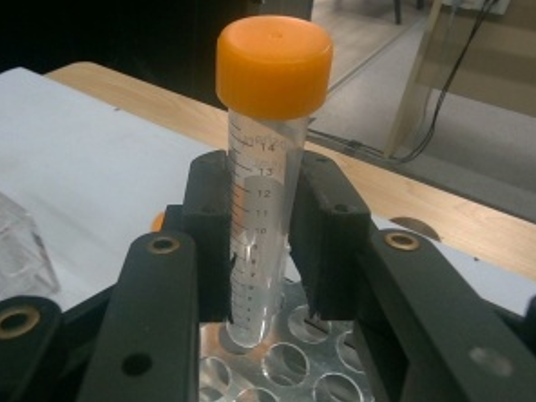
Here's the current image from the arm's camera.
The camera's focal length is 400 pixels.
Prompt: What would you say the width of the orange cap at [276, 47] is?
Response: roughly 1.8 cm

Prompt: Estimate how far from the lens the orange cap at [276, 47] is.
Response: roughly 5.9 cm

